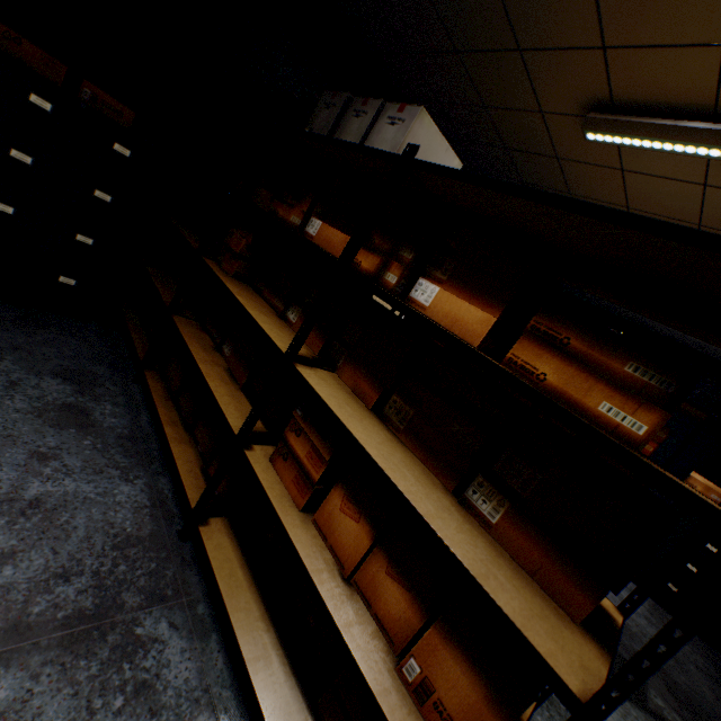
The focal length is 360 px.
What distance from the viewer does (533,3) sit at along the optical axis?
71.6 inches

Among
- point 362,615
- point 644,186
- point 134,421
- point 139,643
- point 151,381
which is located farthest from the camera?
point 644,186

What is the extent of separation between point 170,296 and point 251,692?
2.25m

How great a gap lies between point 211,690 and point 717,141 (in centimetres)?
319

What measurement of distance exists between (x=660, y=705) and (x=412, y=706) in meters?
2.92

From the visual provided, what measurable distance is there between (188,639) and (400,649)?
0.77 m

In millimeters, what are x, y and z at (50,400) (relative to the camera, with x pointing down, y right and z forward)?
(204, -1583, 1839)

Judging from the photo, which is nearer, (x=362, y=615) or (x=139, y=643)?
(x=362, y=615)

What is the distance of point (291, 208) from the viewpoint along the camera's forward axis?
6.82 feet

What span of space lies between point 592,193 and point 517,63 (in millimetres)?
1338

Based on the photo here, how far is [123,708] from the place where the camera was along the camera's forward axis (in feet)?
3.36

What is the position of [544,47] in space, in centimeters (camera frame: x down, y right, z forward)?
(-175, 103, 201)

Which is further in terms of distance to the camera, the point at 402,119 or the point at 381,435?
the point at 402,119

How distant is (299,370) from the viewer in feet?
4.45

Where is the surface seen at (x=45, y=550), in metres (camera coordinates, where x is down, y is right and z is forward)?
(0.66, -1.10, 1.25)

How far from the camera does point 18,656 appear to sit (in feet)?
3.28

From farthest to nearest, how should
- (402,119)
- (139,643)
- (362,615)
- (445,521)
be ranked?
(402,119) → (139,643) → (362,615) → (445,521)

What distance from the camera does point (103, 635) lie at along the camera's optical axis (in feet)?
3.74

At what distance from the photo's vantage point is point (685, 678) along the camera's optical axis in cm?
303

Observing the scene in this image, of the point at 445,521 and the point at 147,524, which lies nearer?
the point at 445,521

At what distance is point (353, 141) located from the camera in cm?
170

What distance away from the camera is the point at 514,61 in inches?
87.8

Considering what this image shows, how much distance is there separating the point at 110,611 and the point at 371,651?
2.93ft
